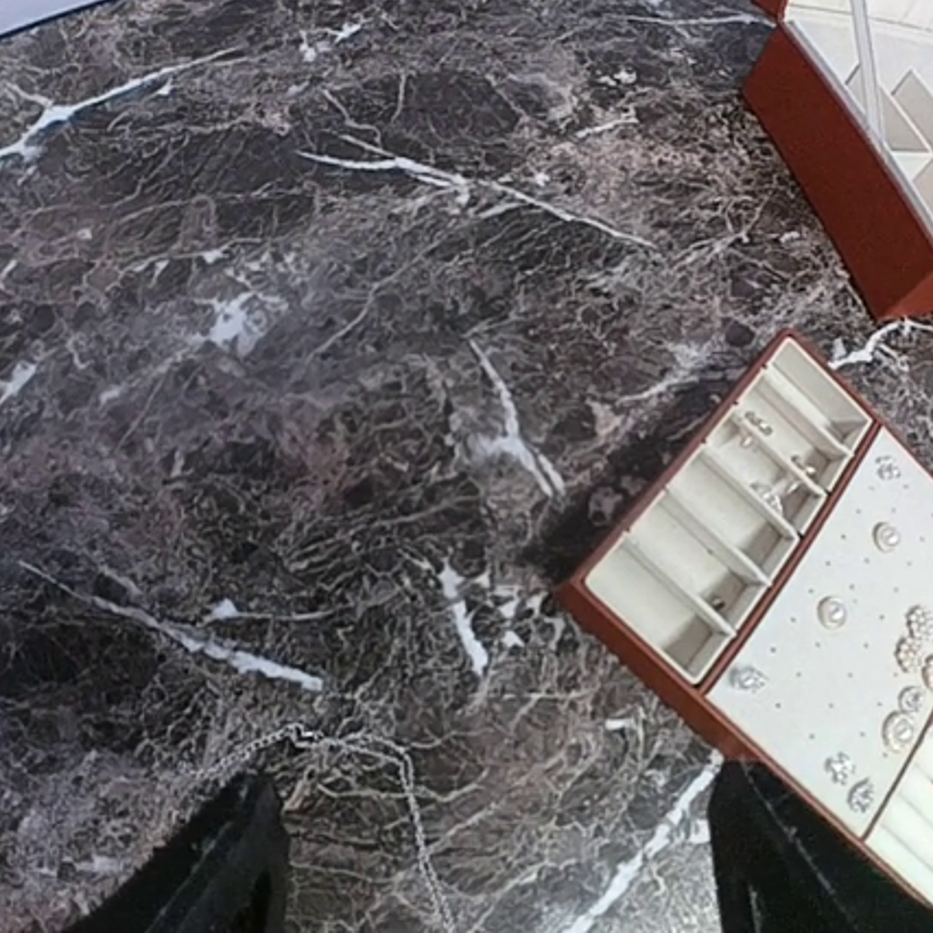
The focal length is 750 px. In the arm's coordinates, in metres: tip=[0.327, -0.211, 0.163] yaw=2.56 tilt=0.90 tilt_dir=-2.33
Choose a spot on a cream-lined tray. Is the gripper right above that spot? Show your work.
Cream-lined tray: at (796, 584)
Going straight down, the gripper lands at: (398, 782)
Gap right in the picture ≈ 0.142 m
Gap up in the picture ≈ 0.064 m
Picture right, in the arm's axes = (cos(yaw), sin(yaw)) = (cos(2.56), sin(2.56)) = (-0.836, 0.549)
Picture up, in the arm's axes = (-sin(yaw), cos(yaw)) = (-0.549, -0.836)
Move = gap right * picture right + gap up * picture up = 0.142 * (-0.836, 0.549) + 0.064 * (-0.549, -0.836) = (-0.154, 0.024) m
Goal = tip + move = (0.327, -0.211) + (-0.154, 0.024) = (0.173, -0.187) m
Distance to move = sqrt((-0.154)^2 + 0.024^2) = 0.156 m
Lined up (within 0.02 m)? 0.156 >= 0.02, so no
